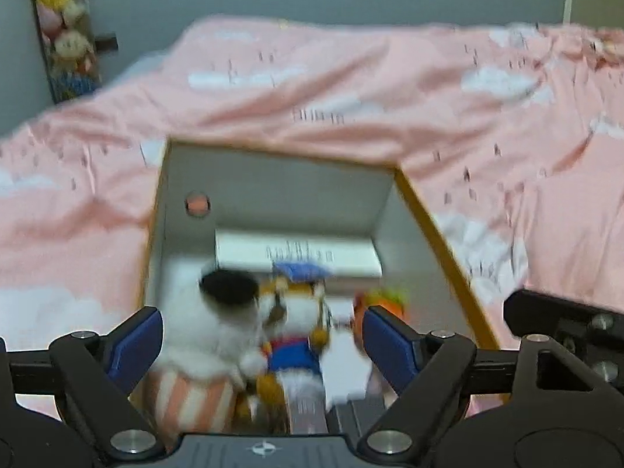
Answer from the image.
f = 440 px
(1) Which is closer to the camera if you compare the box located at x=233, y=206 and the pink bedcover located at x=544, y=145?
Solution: The box.
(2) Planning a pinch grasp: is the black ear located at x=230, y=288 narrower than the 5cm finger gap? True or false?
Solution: True.
